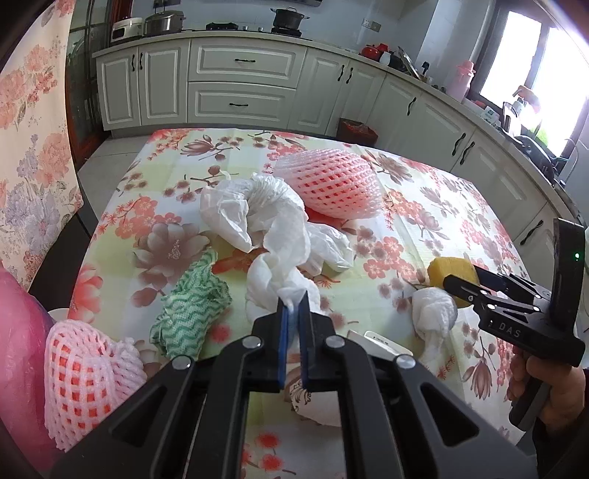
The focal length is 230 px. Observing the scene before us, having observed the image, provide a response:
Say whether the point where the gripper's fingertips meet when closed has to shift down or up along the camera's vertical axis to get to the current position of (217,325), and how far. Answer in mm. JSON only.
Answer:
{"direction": "down", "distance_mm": 29}

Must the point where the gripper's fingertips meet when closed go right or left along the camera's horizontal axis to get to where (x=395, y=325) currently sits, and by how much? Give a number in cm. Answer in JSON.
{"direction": "right", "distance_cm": 9.7}

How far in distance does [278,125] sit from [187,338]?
5.398 ft

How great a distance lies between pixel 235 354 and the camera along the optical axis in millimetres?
71

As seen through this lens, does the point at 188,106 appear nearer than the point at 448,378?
No

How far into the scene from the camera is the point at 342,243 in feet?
0.67

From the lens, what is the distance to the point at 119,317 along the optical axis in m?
0.14

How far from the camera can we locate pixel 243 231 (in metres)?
0.17

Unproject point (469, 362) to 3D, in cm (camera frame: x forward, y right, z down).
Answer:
(17.4, 20.3, 13.8)

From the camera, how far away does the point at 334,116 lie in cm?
147.5

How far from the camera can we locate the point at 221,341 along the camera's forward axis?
6.02 inches

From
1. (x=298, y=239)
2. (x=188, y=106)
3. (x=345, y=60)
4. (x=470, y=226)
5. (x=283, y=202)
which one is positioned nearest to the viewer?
(x=298, y=239)

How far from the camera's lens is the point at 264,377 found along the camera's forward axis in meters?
0.07

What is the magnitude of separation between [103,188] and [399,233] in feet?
4.88

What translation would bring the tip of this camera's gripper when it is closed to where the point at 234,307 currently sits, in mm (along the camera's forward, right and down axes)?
(42, -47, 17)

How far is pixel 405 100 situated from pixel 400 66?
1.276 ft

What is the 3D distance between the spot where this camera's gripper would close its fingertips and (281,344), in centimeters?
5.1

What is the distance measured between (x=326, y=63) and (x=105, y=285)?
160.7 centimetres

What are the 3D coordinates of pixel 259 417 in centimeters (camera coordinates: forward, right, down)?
(12.4, -2.4, 12.4)

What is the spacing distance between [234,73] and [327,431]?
163.6 cm

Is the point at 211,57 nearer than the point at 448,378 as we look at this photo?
No

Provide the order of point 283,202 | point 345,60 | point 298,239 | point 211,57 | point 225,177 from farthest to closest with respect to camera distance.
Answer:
point 345,60
point 211,57
point 225,177
point 283,202
point 298,239

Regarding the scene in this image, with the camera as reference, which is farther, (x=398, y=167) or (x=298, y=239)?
(x=398, y=167)

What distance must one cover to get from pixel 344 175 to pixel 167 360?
0.23m

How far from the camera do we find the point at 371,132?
1407 millimetres

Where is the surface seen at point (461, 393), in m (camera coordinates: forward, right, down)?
(0.149, 0.178, 0.160)

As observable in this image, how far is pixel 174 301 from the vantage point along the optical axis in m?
0.13
